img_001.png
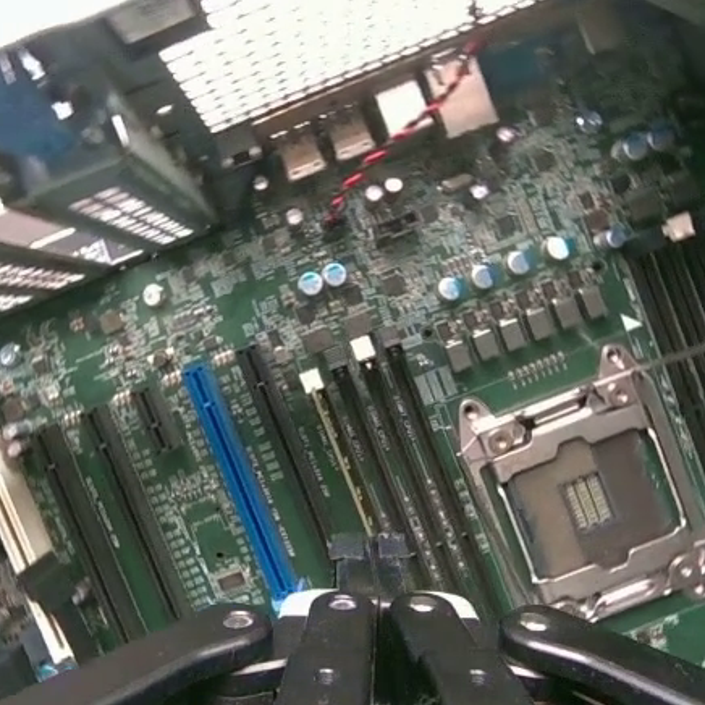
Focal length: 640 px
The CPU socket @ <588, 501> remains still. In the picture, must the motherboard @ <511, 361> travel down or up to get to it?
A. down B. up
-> A
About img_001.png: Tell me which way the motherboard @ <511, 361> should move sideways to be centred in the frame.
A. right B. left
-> B
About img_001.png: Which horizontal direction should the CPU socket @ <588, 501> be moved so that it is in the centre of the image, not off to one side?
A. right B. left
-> B
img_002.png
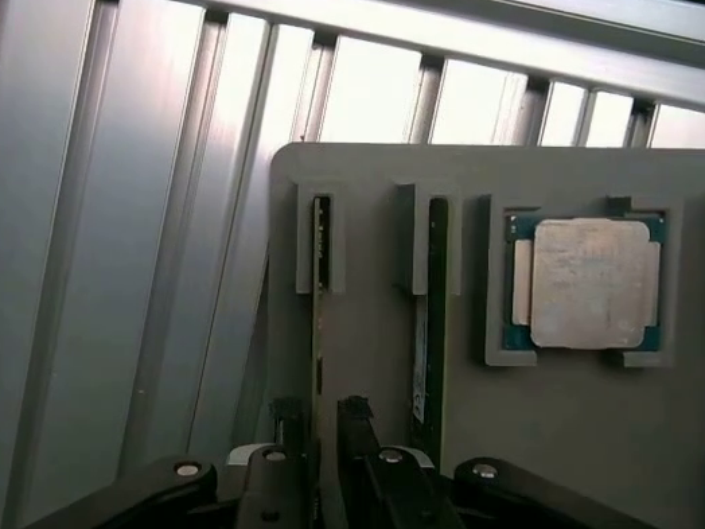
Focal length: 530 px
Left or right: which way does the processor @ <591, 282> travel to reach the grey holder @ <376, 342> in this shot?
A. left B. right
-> A
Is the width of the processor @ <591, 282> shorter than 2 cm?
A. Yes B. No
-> B
